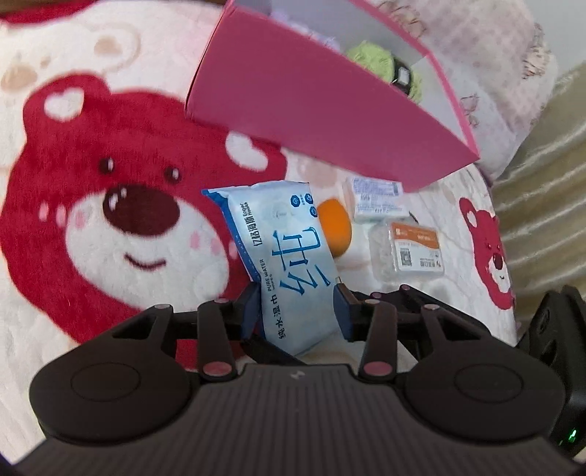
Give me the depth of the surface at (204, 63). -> Roughly 5.8 inches
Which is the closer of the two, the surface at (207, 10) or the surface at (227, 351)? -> The surface at (227, 351)
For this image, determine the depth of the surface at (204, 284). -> Roughly 6.7 inches
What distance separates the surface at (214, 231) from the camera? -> Roughly 7.3 inches
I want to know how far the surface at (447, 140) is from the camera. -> Roughly 8.7 inches
